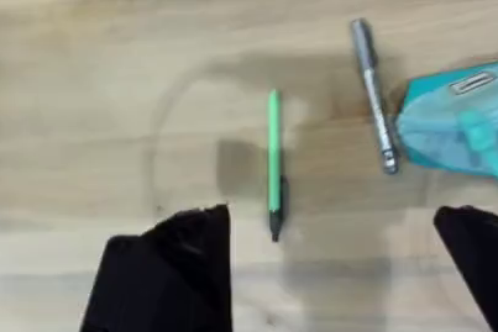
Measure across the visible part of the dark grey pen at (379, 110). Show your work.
True size ≈ 13.9 cm
Edges: (358, 20), (394, 173)
Size in pixels = √((394 - 358)² + (173 - 20)²) = 157 px
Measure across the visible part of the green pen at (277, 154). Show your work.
True size ≈ 14.3 cm
Edges: (277, 90), (277, 241)
Size in pixels = 241 - 90 = 151 px
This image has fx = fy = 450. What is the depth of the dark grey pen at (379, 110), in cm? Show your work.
Depth = focal length · true size / size in pixels = 450 · 13.9 / 157 = 39.8 cm
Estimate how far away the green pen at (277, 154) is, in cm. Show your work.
Depth = focal length · true size / size in pixels = 450 · 14.3 / 151 = 42.6 cm
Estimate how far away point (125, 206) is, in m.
0.455
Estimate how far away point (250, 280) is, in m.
0.451
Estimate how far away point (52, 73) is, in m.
0.443
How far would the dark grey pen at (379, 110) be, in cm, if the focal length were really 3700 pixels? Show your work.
Depth = focal length · true size / size in pixels = 3700 · 13.9 / 157 = 327.6 cm
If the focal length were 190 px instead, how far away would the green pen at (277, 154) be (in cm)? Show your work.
Depth = focal length · true size / size in pixels = 190 · 14.3 / 151 = 18.0 cm
